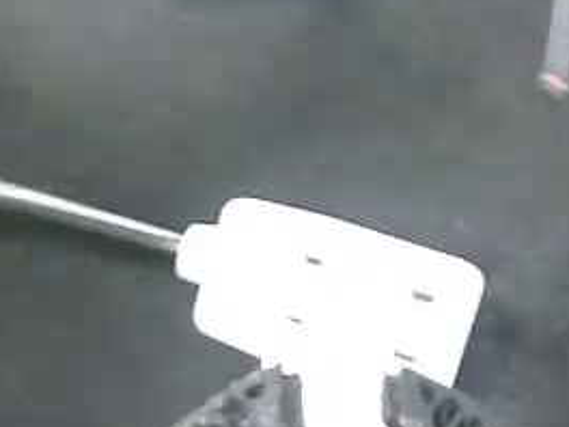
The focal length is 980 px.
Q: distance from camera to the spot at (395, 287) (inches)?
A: Approximately 7.1 in.
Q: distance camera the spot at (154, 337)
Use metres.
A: 0.205 m from the camera.
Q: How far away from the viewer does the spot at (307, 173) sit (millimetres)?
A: I'd say 202 mm.
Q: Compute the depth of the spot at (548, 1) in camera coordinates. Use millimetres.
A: Looks like 196 mm.
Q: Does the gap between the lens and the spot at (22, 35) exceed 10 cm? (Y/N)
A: Y
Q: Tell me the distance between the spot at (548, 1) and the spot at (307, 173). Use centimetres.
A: Roughly 6.0 cm.
